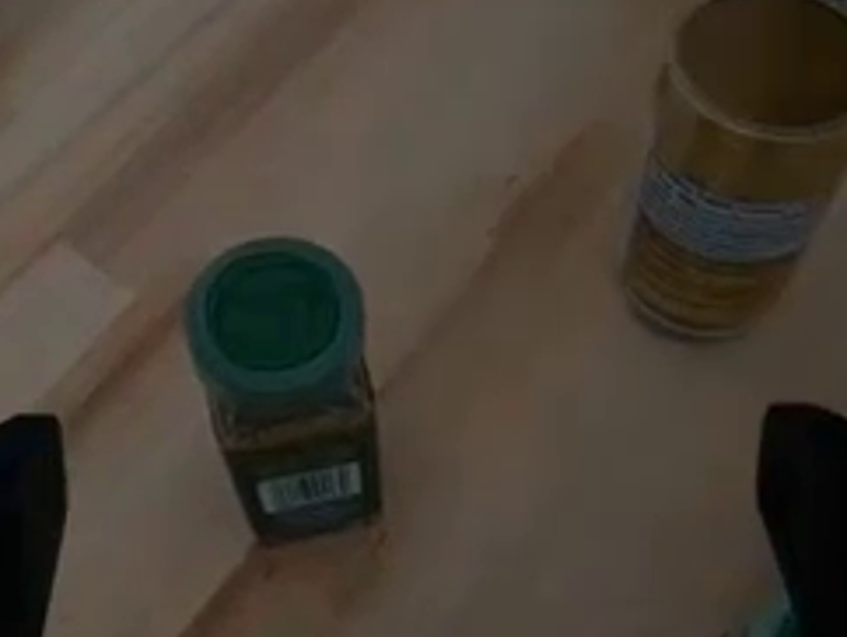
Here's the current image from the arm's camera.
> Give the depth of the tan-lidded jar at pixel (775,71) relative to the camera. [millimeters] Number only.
304
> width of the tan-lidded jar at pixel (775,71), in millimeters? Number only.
51
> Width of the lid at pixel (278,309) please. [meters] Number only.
0.044
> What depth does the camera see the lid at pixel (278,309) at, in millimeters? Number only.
285
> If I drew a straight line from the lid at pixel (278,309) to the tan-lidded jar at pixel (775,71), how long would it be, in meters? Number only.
0.149
